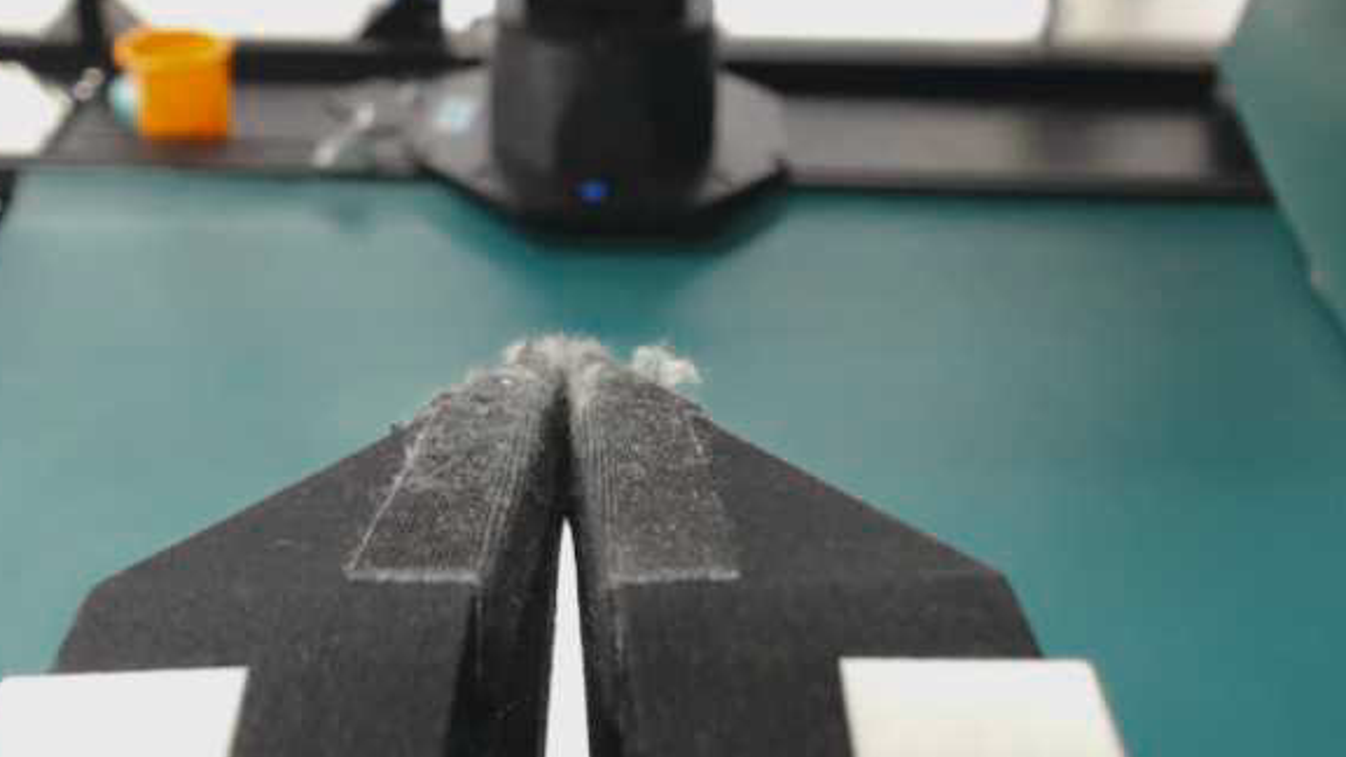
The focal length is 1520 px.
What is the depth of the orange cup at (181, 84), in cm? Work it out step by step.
True span ~ 5.1 cm
Edge pixels: (136, 84), (230, 84)
Span in the image = 230 - 136 = 94 px
Depth = focal length * true span / span in the image = 1520 * 5.1 / 94 = 82.5 cm
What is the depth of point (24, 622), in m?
0.541
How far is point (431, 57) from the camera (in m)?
0.962
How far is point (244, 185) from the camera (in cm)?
83.6
